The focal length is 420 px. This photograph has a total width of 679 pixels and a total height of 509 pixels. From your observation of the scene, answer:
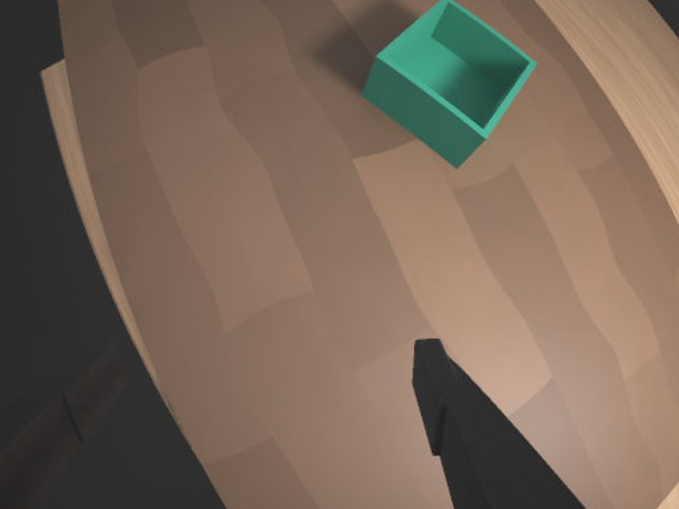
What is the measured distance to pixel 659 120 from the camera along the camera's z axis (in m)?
0.341

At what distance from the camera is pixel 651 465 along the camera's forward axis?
0.800ft

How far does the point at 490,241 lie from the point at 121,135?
9.80 inches

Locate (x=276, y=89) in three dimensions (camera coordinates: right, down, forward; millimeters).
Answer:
(-42, -109, 266)

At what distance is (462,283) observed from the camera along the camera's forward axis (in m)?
0.254

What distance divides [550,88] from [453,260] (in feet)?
0.622

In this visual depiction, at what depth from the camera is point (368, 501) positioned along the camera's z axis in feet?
0.697

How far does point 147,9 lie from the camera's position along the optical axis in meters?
0.268

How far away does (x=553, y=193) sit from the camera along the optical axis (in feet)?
0.930

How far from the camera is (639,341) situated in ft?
0.877

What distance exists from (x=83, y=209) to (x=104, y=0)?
184mm

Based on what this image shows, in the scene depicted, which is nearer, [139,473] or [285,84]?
[285,84]

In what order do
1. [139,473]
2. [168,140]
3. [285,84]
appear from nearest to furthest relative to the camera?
[168,140], [285,84], [139,473]

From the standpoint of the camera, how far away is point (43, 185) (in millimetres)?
886

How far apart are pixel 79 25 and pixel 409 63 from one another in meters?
0.261

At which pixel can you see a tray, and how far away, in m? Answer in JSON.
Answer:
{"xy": [453, 72], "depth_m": 0.292}

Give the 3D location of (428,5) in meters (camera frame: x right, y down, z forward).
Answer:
(0.075, -0.210, 0.312)
